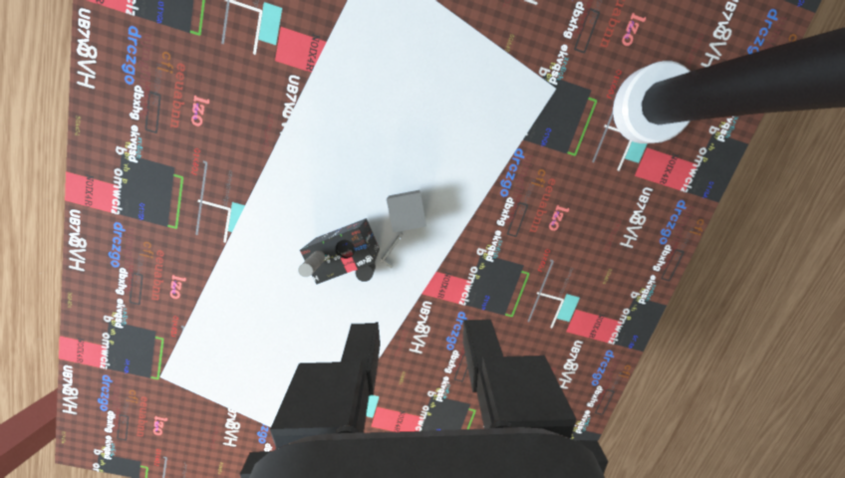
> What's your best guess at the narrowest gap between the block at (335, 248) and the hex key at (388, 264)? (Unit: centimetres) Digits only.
0.9
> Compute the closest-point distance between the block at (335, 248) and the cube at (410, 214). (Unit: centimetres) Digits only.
3.0
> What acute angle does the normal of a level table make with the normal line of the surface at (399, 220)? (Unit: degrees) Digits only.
0
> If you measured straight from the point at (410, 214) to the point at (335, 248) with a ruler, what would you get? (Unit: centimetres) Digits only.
9.4
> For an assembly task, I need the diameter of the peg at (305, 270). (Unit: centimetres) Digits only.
1.5
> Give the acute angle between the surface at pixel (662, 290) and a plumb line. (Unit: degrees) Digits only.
90
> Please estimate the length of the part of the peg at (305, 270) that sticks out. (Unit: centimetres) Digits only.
4.7
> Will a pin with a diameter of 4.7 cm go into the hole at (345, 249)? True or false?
False.
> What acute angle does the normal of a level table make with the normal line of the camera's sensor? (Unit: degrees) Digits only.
14
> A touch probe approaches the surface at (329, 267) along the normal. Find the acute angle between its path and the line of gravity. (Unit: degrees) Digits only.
1
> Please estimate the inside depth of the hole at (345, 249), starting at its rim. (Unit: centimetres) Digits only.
0.9
